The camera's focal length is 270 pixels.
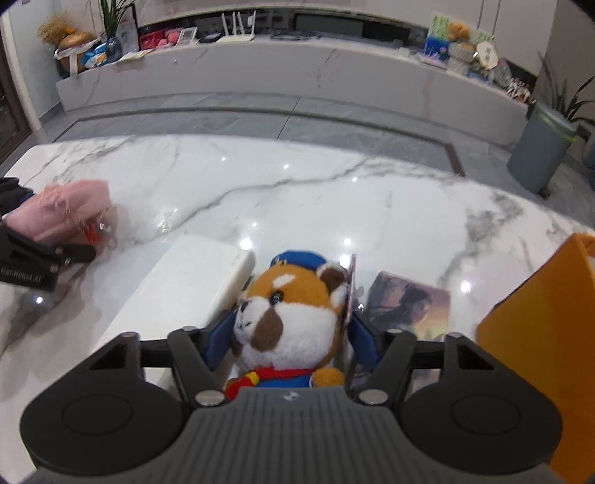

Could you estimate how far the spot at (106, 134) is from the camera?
48.7 inches, roughly.
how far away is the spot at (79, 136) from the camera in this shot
50.3 inches or so.
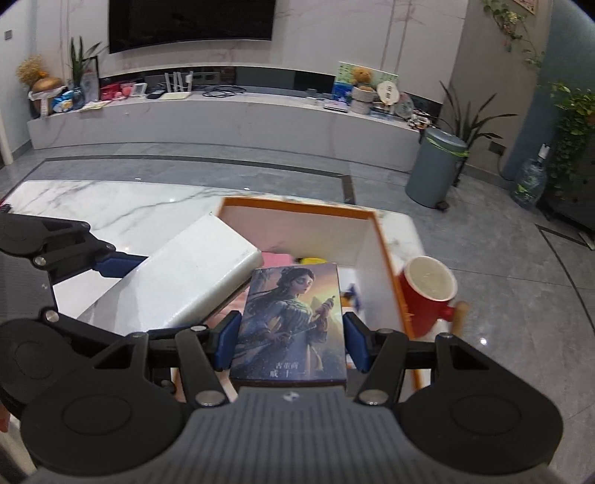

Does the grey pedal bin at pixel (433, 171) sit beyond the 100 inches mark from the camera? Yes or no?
no
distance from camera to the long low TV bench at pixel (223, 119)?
Looks like 61.3 inches.
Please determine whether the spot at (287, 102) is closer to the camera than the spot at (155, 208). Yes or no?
no
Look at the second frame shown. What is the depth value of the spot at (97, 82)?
Estimated at 59.2 inches.
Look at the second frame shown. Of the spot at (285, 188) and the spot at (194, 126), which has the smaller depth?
That would be the spot at (285, 188).
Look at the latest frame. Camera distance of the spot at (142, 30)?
Depth: 48.3 inches.
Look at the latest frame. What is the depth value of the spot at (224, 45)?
55.9 inches, roughly.
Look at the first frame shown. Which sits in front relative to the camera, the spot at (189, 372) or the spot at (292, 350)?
Closer: the spot at (189, 372)
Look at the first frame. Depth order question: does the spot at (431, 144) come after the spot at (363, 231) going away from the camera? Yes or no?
yes
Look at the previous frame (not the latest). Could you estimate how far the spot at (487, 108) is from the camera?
41.8 inches or so.
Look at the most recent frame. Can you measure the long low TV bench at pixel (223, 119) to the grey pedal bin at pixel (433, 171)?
Best guess: 49.8 inches.
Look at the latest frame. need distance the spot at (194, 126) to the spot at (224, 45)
About 23.5 inches apart.
